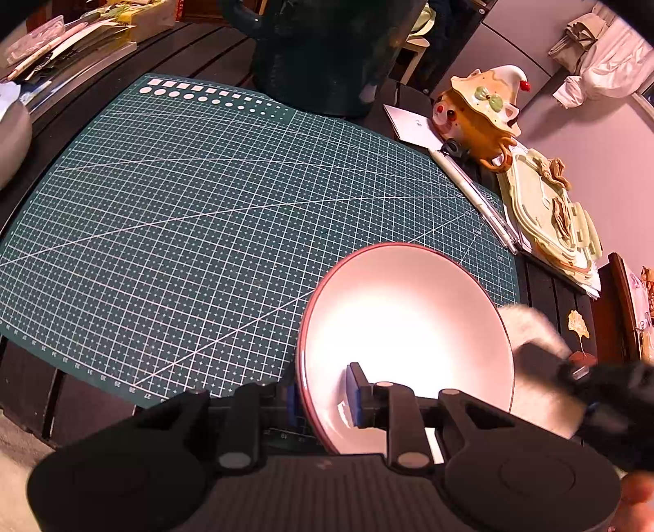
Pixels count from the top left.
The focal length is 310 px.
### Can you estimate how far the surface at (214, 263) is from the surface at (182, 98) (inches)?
about 7.9 inches

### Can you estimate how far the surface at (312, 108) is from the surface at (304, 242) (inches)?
about 6.6 inches

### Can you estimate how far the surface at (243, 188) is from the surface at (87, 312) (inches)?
about 5.6 inches

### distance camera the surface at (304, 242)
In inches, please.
about 8.2 inches

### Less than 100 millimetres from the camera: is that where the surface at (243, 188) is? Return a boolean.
false

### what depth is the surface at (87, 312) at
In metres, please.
about 0.143 metres

